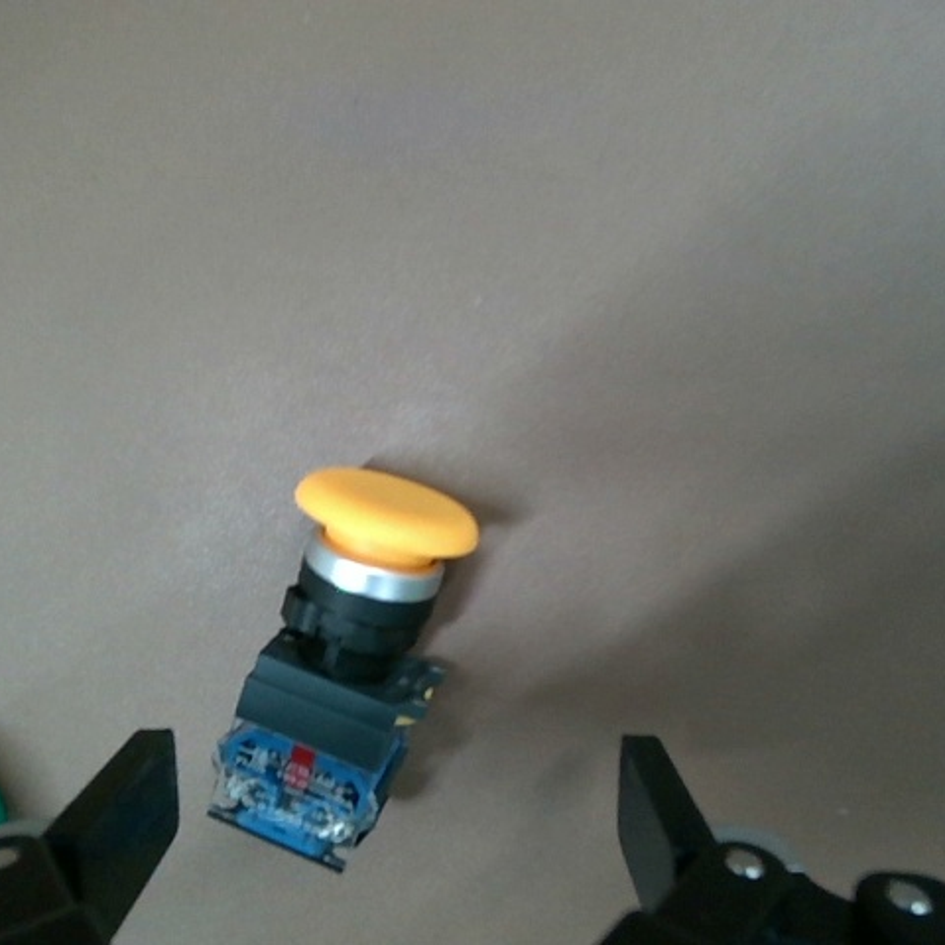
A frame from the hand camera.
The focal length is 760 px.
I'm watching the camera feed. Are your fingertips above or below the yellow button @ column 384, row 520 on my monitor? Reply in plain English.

The fingertips appear below the yellow button @ column 384, row 520 in the image.

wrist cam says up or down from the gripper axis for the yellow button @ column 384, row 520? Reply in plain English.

Go up to aim at the yellow button @ column 384, row 520.

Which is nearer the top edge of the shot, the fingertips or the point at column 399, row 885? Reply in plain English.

The fingertips are closer to the top edge than the point at column 399, row 885.

